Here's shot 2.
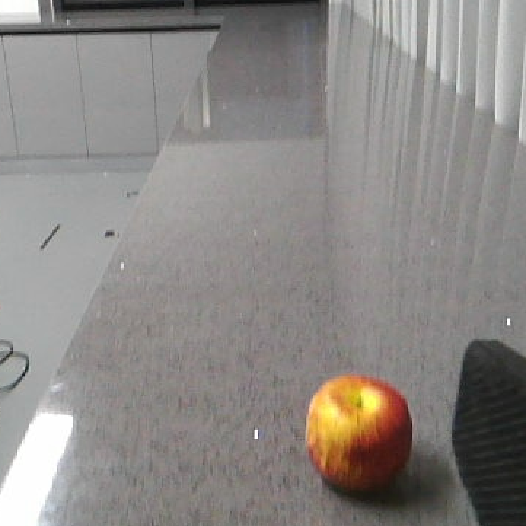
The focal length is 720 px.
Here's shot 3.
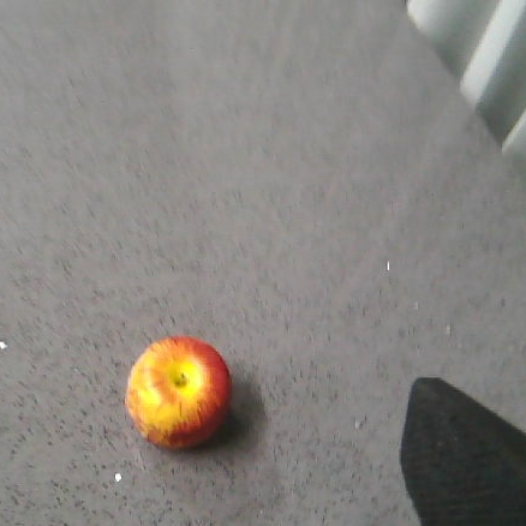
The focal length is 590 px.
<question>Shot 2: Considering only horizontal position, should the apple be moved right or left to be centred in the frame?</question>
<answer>Left</answer>
